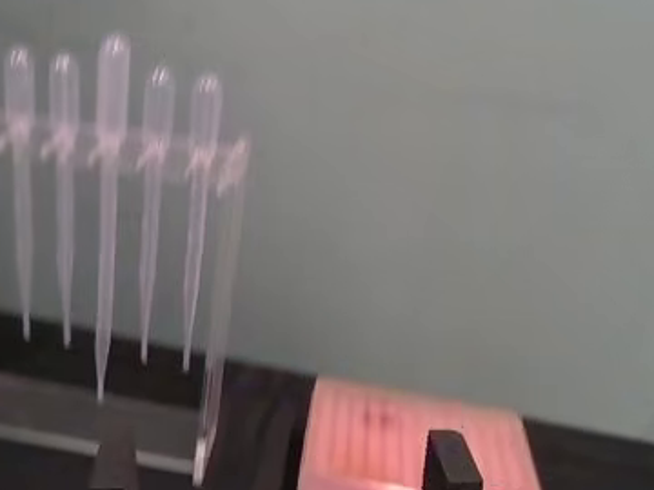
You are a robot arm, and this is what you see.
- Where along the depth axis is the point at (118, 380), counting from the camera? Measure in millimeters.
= 456
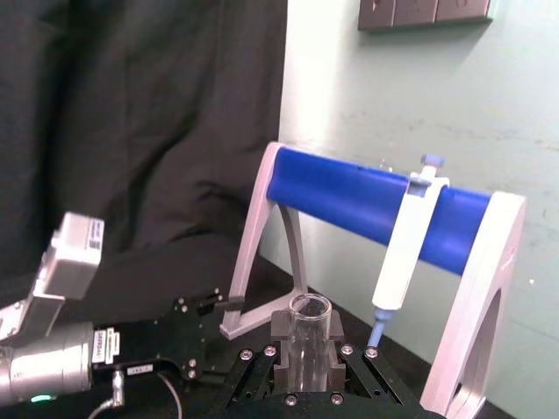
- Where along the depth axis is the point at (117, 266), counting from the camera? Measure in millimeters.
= 688
